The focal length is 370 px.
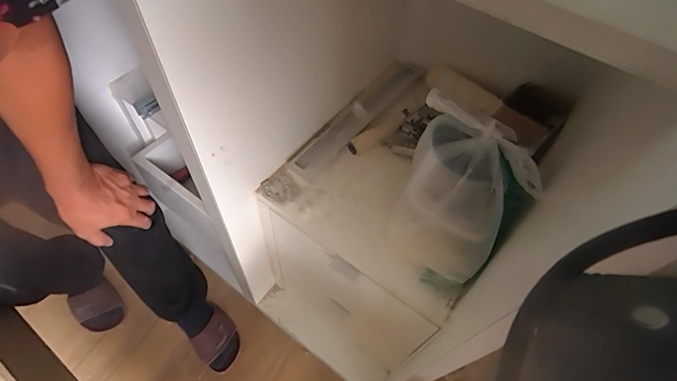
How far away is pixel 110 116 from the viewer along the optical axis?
790mm

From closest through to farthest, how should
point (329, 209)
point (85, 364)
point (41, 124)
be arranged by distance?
1. point (41, 124)
2. point (329, 209)
3. point (85, 364)

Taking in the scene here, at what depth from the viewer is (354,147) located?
0.671m

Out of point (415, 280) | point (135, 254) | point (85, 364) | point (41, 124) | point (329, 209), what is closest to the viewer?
point (41, 124)

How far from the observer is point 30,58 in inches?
13.47

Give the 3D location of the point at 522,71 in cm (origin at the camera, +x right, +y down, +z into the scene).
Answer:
(28.8, -18.6, 57.4)

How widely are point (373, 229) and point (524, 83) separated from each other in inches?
13.69

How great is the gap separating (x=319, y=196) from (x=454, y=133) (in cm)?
25.9

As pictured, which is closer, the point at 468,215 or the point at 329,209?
the point at 468,215

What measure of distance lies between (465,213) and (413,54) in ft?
1.510

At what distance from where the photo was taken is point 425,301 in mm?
544

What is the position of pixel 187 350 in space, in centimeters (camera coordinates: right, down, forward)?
(-38.3, 40.7, 92.9)

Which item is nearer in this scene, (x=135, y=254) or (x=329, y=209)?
(x=329, y=209)

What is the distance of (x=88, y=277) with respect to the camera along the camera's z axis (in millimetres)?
892

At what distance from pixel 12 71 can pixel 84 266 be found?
68.8 centimetres

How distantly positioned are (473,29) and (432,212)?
0.325 m

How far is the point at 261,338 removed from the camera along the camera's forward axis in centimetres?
95.8

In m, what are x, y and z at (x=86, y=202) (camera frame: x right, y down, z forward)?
(-0.346, 0.016, 0.502)

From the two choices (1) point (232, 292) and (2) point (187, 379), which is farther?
(1) point (232, 292)

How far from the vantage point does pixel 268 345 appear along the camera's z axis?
0.949 m

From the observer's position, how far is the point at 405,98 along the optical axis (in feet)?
2.461

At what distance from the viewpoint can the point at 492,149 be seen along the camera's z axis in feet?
1.411

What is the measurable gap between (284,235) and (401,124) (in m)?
0.311
